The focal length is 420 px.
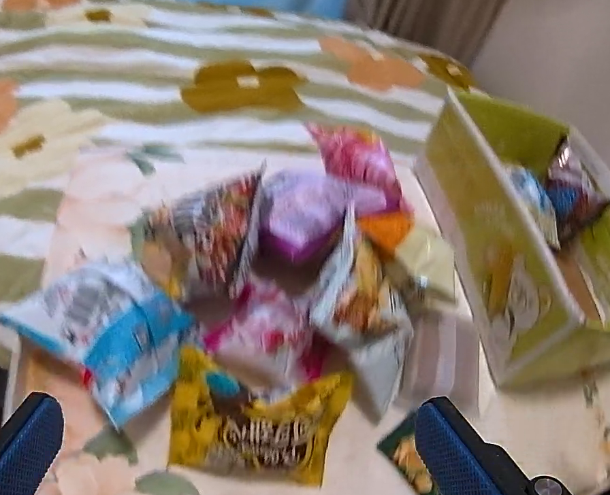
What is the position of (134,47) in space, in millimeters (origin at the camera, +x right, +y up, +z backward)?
(-378, 479, -844)

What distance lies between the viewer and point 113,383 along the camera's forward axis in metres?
0.210

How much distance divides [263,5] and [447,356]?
5.000 ft

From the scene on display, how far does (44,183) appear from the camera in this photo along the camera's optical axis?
592 mm

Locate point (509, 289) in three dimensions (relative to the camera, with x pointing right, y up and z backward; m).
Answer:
(0.188, -0.035, -0.350)

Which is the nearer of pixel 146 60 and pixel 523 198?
pixel 523 198

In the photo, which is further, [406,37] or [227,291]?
[406,37]

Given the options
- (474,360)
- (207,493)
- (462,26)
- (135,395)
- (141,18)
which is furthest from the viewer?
(462,26)

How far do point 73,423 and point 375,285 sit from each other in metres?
0.233

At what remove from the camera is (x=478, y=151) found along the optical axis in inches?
15.42

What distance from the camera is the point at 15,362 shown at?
219 mm

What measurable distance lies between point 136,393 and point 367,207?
0.232 m

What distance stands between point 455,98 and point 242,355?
1.177 ft

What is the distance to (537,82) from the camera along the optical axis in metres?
1.188

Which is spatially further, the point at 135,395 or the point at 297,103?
the point at 297,103

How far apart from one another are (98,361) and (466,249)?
363 millimetres

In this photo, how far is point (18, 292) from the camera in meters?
0.491

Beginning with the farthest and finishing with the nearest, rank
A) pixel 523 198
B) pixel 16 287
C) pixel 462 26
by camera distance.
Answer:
pixel 462 26
pixel 16 287
pixel 523 198

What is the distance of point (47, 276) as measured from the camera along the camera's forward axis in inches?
11.74

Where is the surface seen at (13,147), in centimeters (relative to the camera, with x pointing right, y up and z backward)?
(-52.5, 20.0, -62.4)

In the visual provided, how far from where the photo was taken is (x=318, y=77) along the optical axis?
3.151 feet

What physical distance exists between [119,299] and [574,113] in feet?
4.363

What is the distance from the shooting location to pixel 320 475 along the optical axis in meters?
0.263
